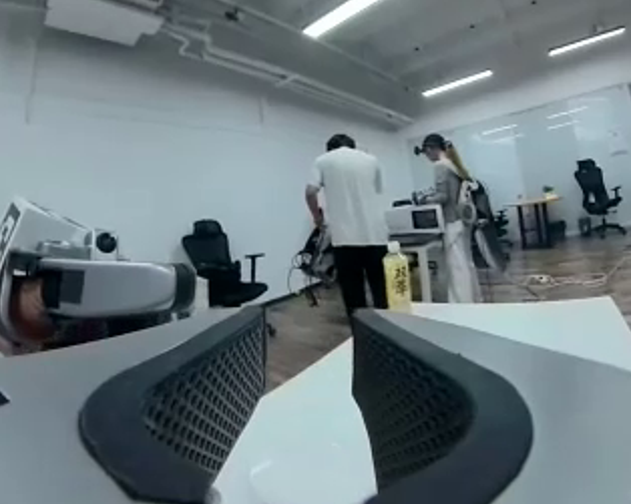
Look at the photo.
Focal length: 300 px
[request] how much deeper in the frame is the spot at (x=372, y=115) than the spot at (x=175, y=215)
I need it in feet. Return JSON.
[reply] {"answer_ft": 8.4}
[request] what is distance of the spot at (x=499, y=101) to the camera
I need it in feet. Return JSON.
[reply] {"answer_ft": 14.3}
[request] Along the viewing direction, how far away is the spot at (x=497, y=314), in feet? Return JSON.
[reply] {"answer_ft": 2.3}
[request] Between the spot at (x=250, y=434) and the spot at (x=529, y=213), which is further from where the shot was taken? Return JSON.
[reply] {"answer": "spot at (x=529, y=213)"}
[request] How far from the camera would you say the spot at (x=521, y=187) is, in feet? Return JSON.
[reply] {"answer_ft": 14.6}
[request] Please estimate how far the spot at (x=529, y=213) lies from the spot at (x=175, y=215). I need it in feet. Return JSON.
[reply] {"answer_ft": 16.6}
